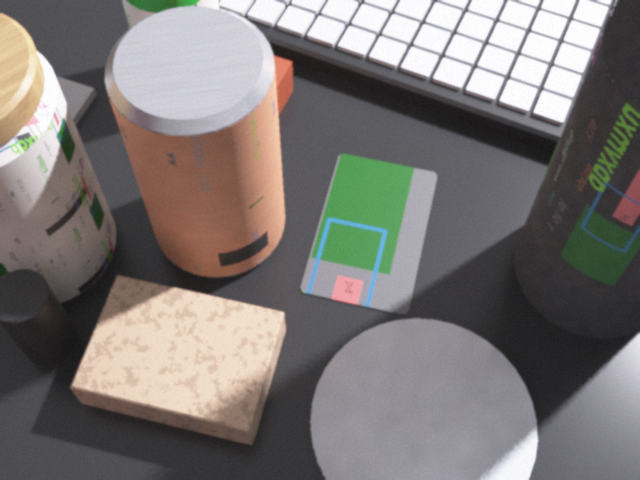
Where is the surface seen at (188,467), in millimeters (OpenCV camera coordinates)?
(-58, 100, 364)

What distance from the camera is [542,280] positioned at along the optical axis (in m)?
0.383

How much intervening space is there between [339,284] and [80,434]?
0.139m

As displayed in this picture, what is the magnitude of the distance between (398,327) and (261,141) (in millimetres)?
117

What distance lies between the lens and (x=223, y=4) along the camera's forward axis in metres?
0.482

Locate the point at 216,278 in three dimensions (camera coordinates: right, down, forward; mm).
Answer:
(-51, 19, 411)

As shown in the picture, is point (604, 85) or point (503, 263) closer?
point (604, 85)

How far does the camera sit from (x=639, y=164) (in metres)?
0.288

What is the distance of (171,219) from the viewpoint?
36.6 centimetres

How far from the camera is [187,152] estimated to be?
0.318 m

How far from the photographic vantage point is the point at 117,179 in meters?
0.441

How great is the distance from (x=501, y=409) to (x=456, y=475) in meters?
0.037

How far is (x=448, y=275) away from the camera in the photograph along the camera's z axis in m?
0.412

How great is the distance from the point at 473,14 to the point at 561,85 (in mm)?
70

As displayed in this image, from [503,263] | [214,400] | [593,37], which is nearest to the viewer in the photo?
[214,400]

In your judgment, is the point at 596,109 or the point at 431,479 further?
the point at 431,479

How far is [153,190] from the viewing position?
352 mm
